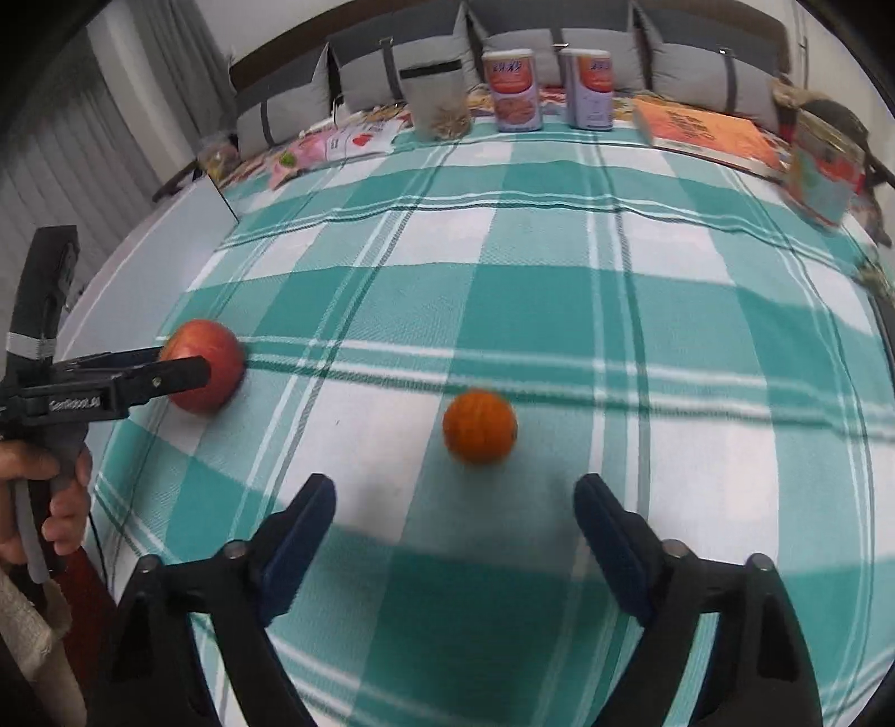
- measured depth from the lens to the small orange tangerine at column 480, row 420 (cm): 14
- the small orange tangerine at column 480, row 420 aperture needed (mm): 31
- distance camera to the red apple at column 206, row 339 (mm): 183
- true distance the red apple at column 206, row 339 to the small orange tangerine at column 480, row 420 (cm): 18
